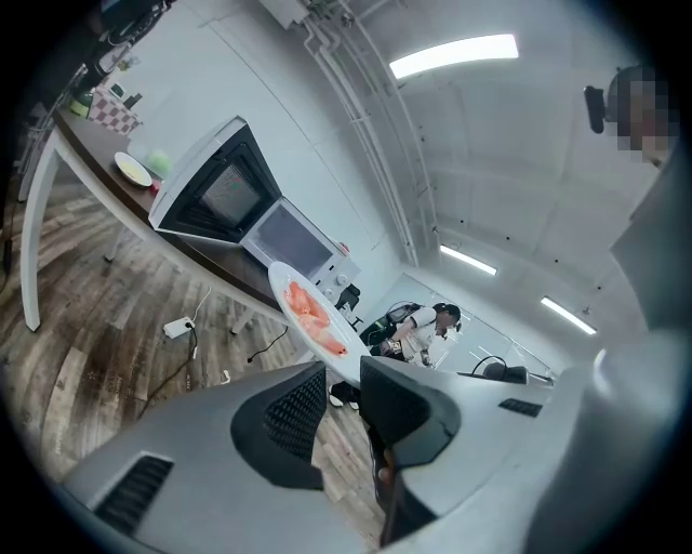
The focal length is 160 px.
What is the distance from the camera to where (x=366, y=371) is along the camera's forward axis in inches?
3.93

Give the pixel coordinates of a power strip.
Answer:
[174,327]

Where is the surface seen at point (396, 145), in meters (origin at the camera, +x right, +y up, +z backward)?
(0.846, 2.179, -2.214)

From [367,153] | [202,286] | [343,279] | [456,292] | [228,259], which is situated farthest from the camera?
[456,292]

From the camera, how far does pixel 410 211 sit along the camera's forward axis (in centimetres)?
314.7

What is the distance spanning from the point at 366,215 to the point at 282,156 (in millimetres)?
1810

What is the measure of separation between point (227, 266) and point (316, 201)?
7.763ft

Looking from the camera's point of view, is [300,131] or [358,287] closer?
[300,131]

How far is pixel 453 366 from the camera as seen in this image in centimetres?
276.2

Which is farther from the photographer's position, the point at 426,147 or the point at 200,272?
the point at 426,147

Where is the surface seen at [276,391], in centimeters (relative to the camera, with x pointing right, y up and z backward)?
(-3.2, -5.3, -6.4)

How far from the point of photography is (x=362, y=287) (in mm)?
4057

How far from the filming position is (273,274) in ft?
0.47

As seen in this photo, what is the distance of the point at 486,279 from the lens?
125.15 inches

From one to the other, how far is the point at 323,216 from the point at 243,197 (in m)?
2.38

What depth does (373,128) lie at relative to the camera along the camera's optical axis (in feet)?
5.73

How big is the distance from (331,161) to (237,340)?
258.6 centimetres

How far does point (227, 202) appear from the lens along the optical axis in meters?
0.32
